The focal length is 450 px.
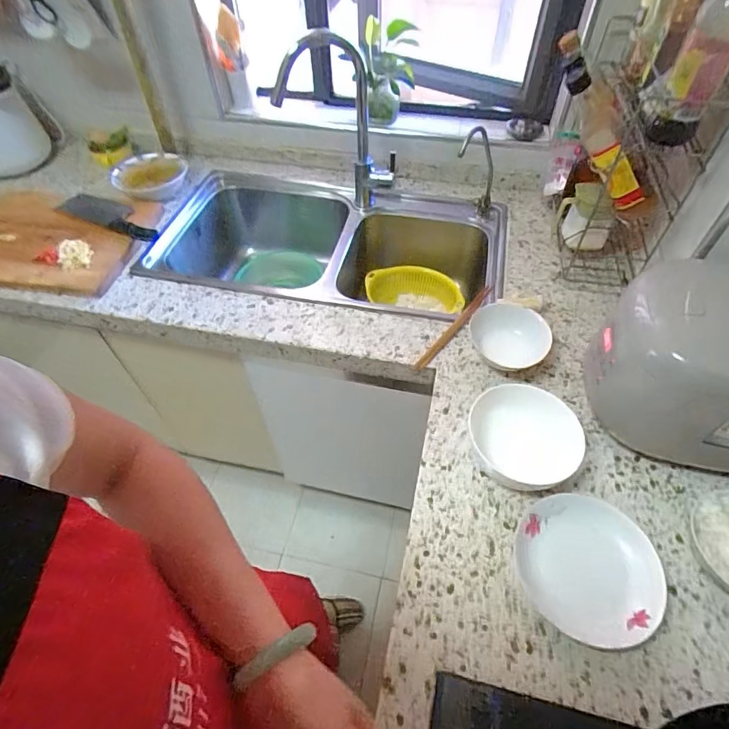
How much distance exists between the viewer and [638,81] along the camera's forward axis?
74.6 centimetres

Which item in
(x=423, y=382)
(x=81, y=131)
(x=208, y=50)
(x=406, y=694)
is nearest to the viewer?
(x=406, y=694)

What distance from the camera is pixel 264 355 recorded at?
0.826m

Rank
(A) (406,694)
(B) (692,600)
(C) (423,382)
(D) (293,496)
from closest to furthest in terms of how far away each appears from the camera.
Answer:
1. (A) (406,694)
2. (B) (692,600)
3. (C) (423,382)
4. (D) (293,496)

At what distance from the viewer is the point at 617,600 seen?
0.526 m

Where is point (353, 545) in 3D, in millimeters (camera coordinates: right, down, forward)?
(-33, 536, 1343)

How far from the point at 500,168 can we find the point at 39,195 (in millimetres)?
1078

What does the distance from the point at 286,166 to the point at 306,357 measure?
1.949 feet

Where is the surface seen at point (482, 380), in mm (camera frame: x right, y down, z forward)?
(194, 26, 739)

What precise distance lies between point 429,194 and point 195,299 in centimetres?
59.0

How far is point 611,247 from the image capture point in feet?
2.735

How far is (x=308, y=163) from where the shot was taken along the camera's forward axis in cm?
114.3

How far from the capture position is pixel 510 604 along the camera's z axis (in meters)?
0.548

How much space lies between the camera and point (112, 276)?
905 millimetres

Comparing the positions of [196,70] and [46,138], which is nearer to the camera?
[196,70]

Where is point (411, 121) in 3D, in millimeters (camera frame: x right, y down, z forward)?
(113, -580, 1067)

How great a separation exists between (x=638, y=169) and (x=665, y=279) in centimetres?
19.9

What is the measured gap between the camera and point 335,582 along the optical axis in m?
1.297

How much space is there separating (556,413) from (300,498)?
97.7 cm

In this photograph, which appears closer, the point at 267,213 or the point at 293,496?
the point at 267,213

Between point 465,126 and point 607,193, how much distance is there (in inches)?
17.83

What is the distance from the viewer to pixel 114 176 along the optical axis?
1.048 metres

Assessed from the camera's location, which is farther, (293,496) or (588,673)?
(293,496)
